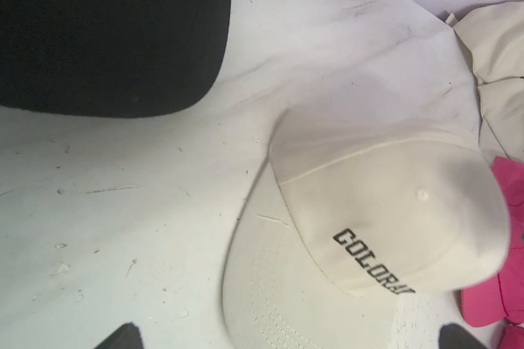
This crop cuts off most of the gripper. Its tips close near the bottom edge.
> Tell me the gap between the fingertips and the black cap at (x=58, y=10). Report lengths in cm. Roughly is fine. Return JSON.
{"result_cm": 17}
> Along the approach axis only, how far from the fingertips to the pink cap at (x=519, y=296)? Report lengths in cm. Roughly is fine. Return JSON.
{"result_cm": 20}
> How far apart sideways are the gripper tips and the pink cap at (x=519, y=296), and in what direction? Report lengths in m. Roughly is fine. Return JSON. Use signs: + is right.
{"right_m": 0.27}
